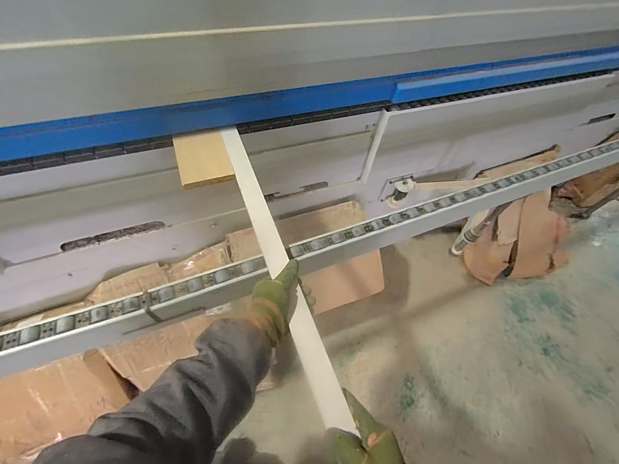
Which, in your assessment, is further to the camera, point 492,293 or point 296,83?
point 492,293

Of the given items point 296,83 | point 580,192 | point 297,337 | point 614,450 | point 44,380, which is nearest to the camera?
point 297,337

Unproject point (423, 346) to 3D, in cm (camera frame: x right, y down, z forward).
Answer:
(60.0, 60.2, 151.4)

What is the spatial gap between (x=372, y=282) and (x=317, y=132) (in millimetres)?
623

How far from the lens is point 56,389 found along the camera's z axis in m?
0.987

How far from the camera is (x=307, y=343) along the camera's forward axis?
48.1 centimetres

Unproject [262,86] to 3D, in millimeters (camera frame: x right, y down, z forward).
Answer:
(-132, -407, 803)

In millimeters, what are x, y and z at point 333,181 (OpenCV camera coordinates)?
(99, -203, 1167)

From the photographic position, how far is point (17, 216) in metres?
0.836

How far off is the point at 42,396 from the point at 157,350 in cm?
37.7

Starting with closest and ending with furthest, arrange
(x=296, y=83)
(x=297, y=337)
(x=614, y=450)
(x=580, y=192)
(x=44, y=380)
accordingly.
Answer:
(x=297, y=337) < (x=296, y=83) < (x=44, y=380) < (x=614, y=450) < (x=580, y=192)

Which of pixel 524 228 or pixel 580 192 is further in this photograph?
pixel 580 192

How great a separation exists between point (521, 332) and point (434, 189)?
105.3 centimetres

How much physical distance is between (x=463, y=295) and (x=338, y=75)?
4.690ft

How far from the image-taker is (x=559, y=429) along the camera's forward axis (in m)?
1.361

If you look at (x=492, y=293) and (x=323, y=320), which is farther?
(x=492, y=293)

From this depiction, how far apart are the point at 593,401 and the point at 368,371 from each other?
115.4cm

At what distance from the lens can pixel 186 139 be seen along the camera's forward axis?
2.388 feet

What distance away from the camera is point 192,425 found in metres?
0.341

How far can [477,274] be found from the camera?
1690mm

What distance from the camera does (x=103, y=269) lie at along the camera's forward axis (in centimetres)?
105.5

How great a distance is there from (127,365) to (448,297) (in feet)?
5.236

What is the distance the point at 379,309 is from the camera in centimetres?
154.2
